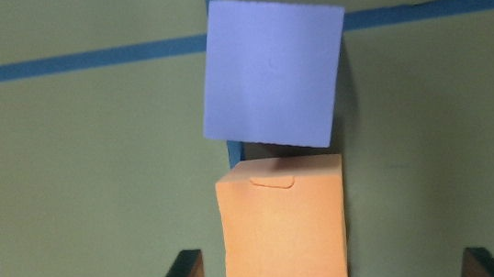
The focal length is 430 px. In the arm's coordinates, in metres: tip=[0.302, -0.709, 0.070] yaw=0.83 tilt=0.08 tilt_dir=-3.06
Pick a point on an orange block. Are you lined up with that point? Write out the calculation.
Orange block: pixel (280, 204)
Spot straight below the gripper: (333, 226)
Error right in the picture ≈ -0.024 m
Error up in the picture ≈ 0.010 m
Picture right, in the arm's axes = (cos(yaw), sin(yaw)) = (cos(0.83), sin(0.83)) = (0.675, 0.738)
Picture up, in the arm's axes = (-sin(yaw), cos(yaw)) = (-0.738, 0.675)
Move = error right * picture right + error up * picture up = -0.024 * (0.675, 0.738) + 0.010 * (-0.738, 0.675) = (-0.024, -0.011) m
Target = tip + move = (0.302, -0.709) + (-0.024, -0.011) = (0.278, -0.720) m
Length of the move = sqrt((-0.024)^2 + (-0.011)^2) = 0.026 m
Lined up (within 0.02 m)? 0.026 >= 0.02, so no
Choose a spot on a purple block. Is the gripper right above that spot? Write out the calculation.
Purple block: pixel (272, 52)
Spot straight below the gripper: (333, 226)
Error right in the picture ≈ -0.025 m
Error up in the picture ≈ 0.076 m
Picture right, in the arm's axes = (cos(yaw), sin(yaw)) = (cos(0.83), sin(0.83)) = (0.675, 0.738)
Picture up, in the arm's axes = (-sin(yaw), cos(yaw)) = (-0.738, 0.675)
Move = error right * picture right + error up * picture up = -0.025 * (0.675, 0.738) + 0.076 * (-0.738, 0.675) = (-0.073, 0.033) m
Target = tip + move = (0.302, -0.709) + (-0.073, 0.033) = (0.229, -0.676) m
Length of the move = sqrt((-0.073)^2 + 0.033^2) = 0.080 m
Lined up (within 0.02 m)? 0.080 >= 0.02, so no
